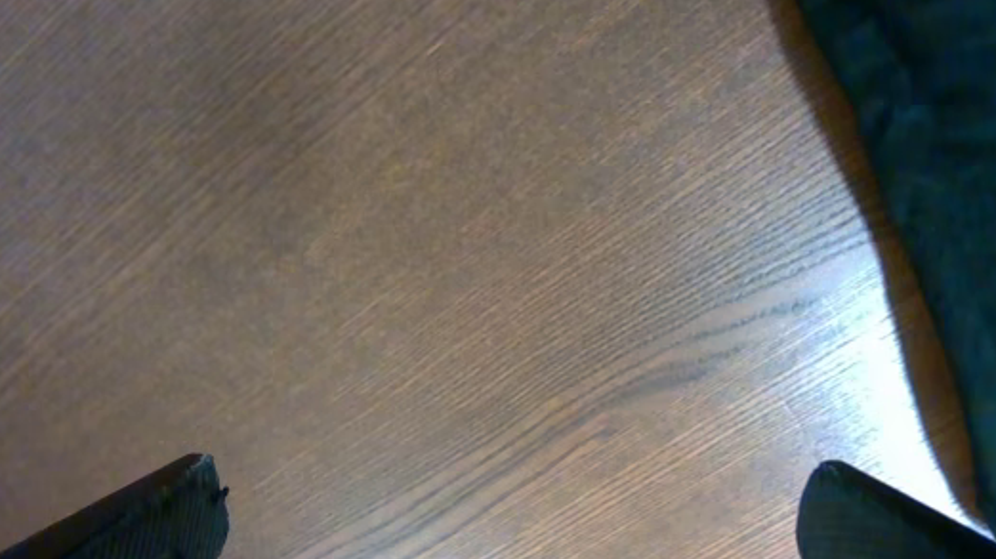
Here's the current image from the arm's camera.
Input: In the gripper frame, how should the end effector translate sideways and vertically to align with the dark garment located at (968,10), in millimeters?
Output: 148 to the right, then 63 up
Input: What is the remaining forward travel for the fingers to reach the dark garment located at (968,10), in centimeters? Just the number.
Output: 14.5
